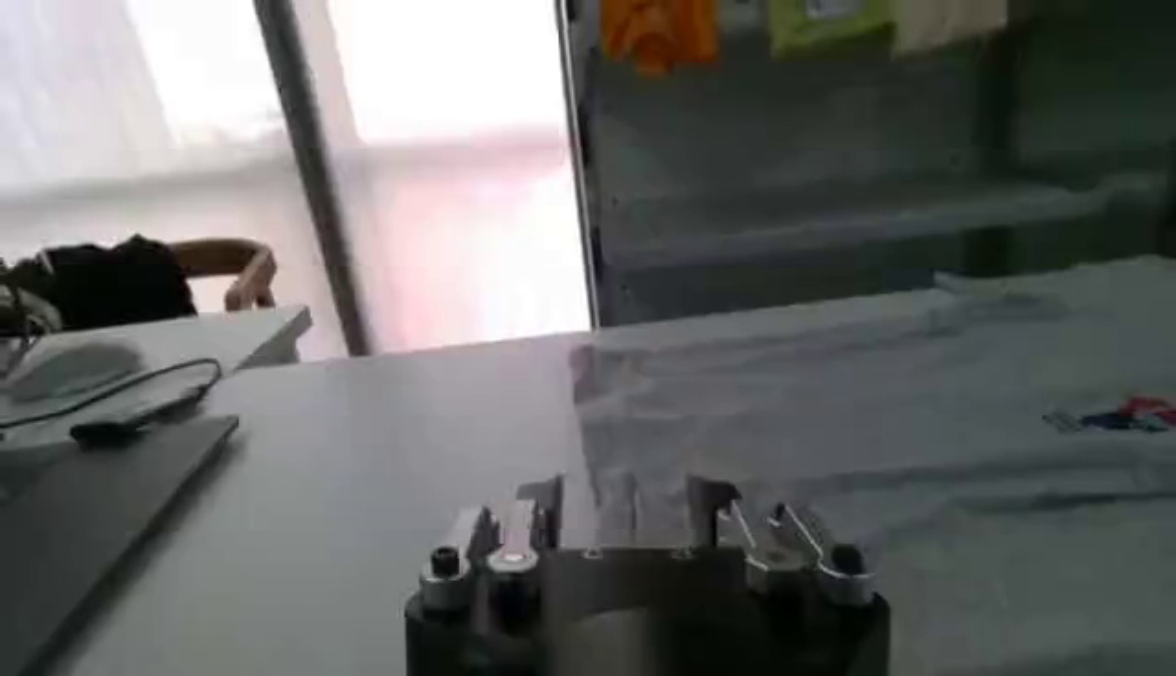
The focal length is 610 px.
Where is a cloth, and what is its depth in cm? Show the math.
Position in the image: (658, 33)
Endpoints: (603, 37), (717, 37)
Apparent size = 717 - 603 = 114 px
Real size ~ 17.7 cm
Distance from the camera = focal length * real size / apparent size = 610 * 17.7 / 114 = 94.7 cm
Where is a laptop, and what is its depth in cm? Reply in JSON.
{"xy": [87, 504], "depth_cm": 33.6}
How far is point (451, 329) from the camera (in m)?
1.730
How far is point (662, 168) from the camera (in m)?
1.375
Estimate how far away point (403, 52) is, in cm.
147.3
